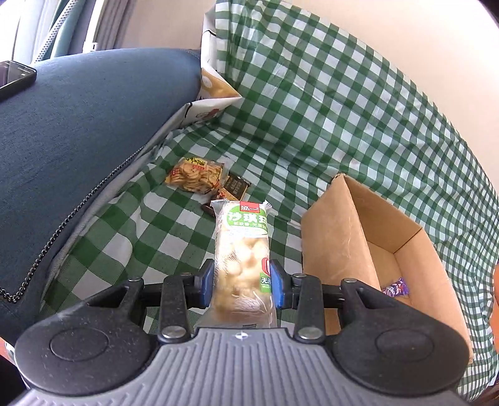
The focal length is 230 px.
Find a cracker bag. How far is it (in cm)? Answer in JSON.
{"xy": [195, 173], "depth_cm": 35.1}
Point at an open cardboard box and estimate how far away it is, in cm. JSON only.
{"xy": [335, 237], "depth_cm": 31.4}
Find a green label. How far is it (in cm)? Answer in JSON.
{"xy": [242, 247], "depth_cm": 15.5}
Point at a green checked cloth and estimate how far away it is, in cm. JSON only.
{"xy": [312, 103], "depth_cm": 52.3}
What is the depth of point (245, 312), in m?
0.129
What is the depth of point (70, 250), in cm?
19.2
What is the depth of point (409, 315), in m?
0.058
